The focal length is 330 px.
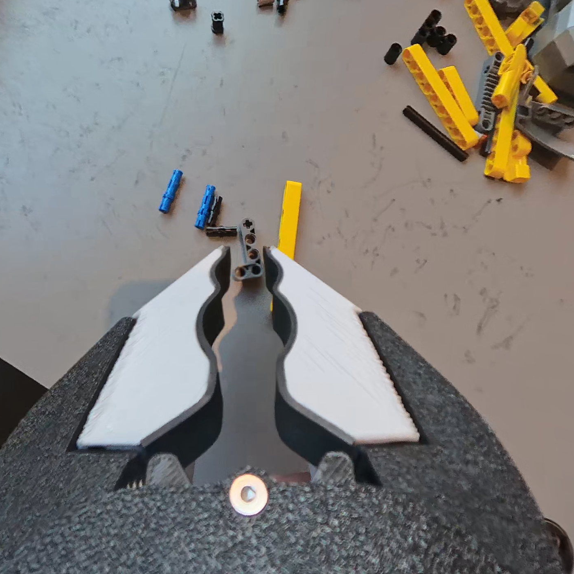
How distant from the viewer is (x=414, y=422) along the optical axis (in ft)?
0.232

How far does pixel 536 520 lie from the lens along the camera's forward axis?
0.191ft

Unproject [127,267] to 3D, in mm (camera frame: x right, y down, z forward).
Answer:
(-82, -10, 159)

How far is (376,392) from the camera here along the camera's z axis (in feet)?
0.249

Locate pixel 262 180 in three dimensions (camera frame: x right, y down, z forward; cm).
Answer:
(-1.6, -5.9, 18.1)

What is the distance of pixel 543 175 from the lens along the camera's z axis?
0.222 metres

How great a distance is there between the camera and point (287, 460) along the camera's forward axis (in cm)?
16.5

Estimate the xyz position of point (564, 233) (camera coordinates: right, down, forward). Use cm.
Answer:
(16.4, -3.2, 21.9)

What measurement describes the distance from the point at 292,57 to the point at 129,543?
0.231m

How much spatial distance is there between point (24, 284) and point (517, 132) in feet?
0.944

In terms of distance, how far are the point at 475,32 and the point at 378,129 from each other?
101mm

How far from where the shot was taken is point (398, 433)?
68 mm

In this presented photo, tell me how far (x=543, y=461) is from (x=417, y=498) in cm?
18.7

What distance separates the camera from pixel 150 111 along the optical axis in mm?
172

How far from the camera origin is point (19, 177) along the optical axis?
0.152m

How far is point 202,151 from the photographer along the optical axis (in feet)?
0.577
